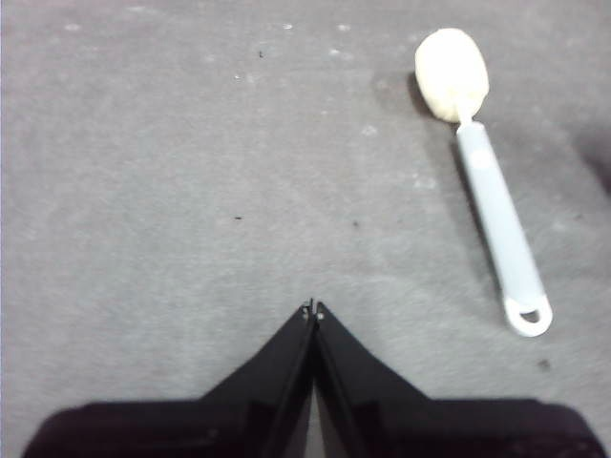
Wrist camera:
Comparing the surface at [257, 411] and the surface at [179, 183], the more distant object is the surface at [179, 183].
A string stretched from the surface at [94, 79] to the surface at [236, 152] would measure 0.17 m.
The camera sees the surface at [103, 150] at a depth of 0.31 m.
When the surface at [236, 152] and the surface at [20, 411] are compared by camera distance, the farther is the surface at [236, 152].
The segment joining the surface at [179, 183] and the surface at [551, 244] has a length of 0.24 m.
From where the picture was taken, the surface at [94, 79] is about 0.39 m away.
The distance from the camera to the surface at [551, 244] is 0.26 m.
